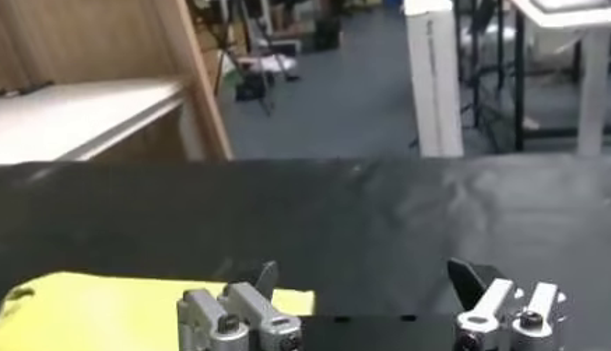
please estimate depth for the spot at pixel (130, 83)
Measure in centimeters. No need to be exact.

About 137cm.

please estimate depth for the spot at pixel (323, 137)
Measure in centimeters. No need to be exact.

About 271cm.

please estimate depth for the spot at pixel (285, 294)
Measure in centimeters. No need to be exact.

About 39cm.

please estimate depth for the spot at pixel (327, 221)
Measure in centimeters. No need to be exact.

About 49cm.

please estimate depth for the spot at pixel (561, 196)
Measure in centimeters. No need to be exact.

About 42cm.

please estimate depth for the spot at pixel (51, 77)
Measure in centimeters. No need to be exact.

About 174cm.

